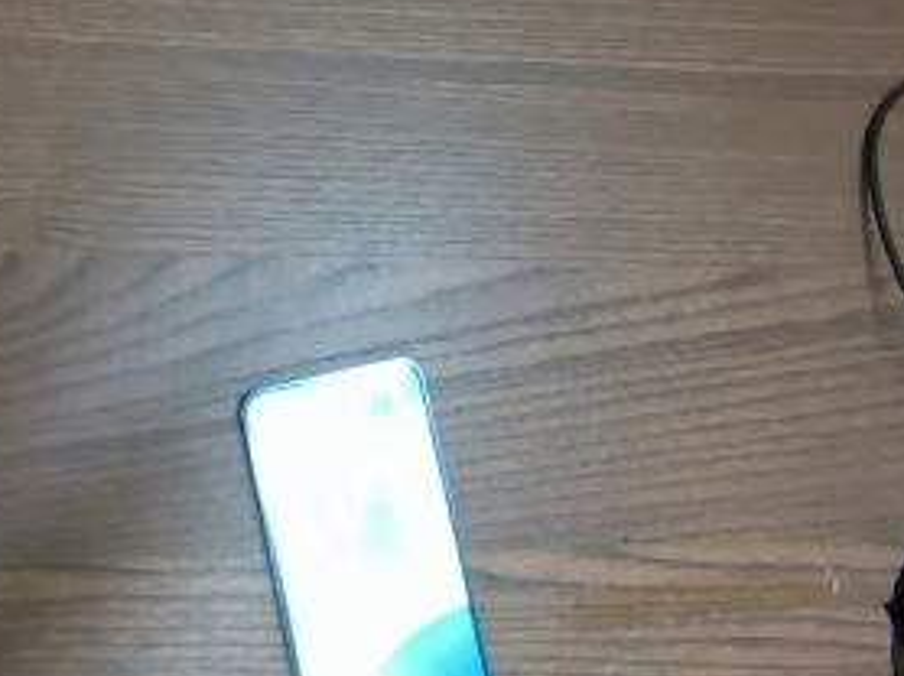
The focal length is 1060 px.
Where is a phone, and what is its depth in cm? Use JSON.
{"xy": [339, 433], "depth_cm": 42.5}
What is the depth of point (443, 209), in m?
0.461
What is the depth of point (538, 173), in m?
0.473
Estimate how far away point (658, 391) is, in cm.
46.4
